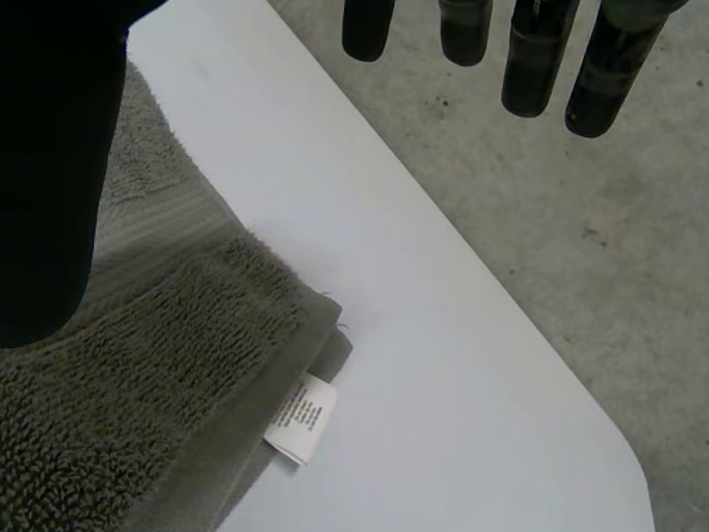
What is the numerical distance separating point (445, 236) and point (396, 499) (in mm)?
359

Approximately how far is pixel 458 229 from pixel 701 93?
0.851 feet

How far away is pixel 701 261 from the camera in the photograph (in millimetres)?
540

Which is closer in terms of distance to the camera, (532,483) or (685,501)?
(532,483)

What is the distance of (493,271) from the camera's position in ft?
2.03

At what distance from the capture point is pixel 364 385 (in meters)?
0.30

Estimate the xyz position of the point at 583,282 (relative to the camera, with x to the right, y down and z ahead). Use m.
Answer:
(0.243, 0.018, 0.588)

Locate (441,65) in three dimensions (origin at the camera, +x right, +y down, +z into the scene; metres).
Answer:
(0.091, -0.210, 0.584)

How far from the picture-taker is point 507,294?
61.9 cm

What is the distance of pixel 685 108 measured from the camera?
0.51 meters

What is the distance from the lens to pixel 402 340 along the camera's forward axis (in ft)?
1.18

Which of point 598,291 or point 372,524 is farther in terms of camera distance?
point 598,291

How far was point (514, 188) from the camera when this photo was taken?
0.59 meters

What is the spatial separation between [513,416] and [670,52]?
1.190 feet

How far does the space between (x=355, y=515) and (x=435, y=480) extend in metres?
0.07

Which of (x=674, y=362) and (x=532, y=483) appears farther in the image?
(x=674, y=362)

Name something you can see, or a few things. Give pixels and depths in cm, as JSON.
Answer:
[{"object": "small white label", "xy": [298, 423], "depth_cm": 23.8}]

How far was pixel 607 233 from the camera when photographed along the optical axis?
0.57 metres
